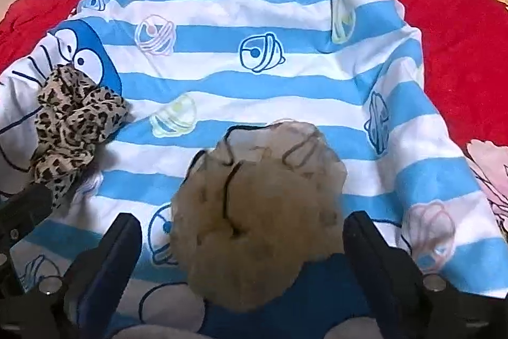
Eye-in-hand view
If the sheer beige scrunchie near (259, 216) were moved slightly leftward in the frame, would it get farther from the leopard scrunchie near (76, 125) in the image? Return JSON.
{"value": "no"}
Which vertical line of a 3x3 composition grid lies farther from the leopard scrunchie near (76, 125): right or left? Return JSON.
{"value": "right"}
